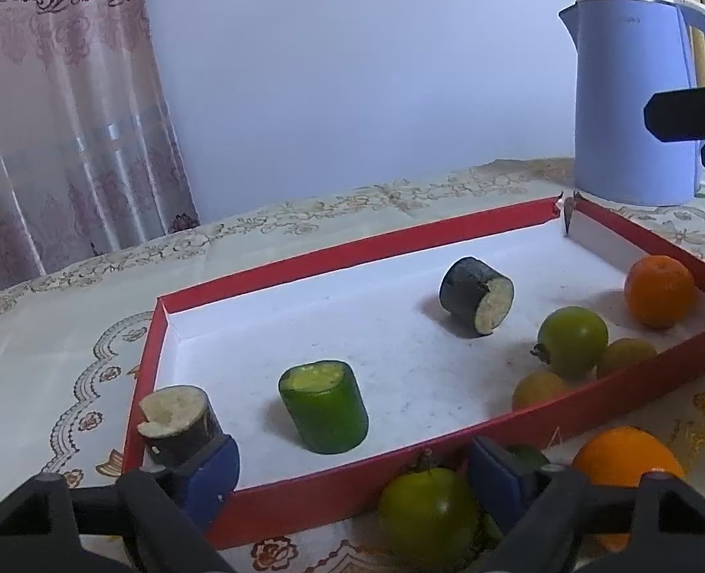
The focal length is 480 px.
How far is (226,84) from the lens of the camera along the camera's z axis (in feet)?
3.647

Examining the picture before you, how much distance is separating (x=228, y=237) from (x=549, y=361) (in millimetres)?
380

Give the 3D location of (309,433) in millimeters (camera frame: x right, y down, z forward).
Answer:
(-18, 61, 196)

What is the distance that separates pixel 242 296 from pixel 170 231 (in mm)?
1067

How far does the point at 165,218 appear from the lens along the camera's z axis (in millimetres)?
1254

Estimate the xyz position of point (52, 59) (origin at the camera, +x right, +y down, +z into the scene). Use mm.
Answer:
(-666, -525, 846)

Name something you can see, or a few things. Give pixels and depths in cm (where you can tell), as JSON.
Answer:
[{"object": "upright green cut cylinder", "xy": [322, 405], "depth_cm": 18.9}, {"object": "shallow red tray", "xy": [501, 430]}, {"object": "green fruit", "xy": [428, 516], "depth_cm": 13.7}]

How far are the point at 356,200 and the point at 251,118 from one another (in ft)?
2.317

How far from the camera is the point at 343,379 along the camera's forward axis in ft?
0.636

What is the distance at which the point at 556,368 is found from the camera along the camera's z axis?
0.213m

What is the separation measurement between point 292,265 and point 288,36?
917 mm

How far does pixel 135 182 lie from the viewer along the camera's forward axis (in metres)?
1.140

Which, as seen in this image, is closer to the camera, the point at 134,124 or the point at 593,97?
the point at 593,97

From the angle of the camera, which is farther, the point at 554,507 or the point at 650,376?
the point at 650,376

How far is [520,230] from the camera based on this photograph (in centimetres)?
35.6

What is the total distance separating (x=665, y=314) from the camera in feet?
0.753

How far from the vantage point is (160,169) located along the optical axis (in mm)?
1213

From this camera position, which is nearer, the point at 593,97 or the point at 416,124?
the point at 593,97
